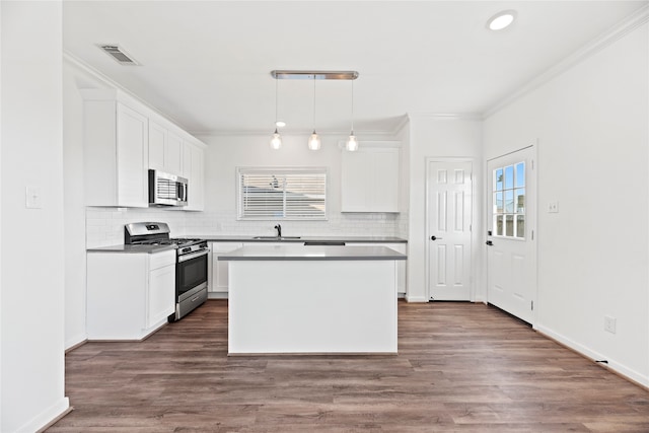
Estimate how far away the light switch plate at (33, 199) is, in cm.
182.3
